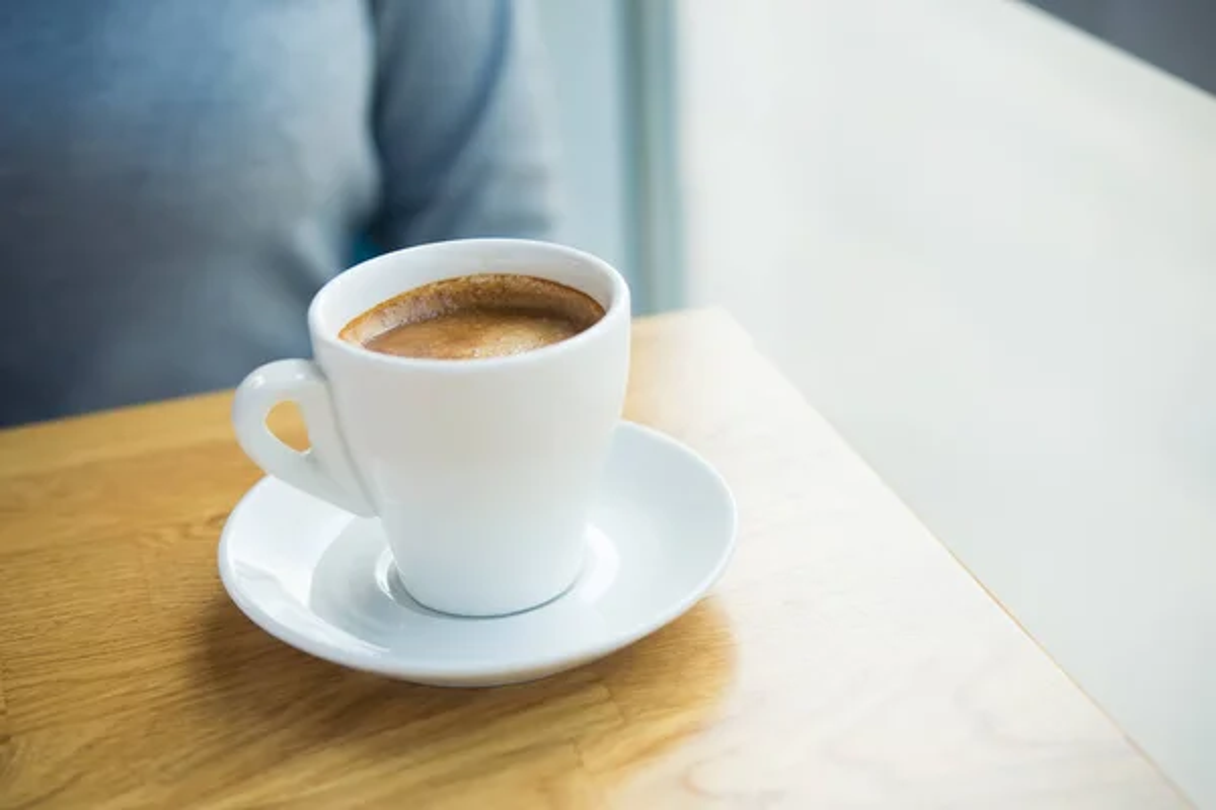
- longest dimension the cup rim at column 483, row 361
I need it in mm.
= 85
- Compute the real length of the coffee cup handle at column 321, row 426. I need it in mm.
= 48
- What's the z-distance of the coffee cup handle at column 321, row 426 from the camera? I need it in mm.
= 581
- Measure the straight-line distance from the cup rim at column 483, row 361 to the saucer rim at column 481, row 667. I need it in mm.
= 77
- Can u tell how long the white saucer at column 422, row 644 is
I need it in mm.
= 137
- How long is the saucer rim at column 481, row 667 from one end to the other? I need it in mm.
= 121
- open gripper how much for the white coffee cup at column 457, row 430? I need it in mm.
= 93
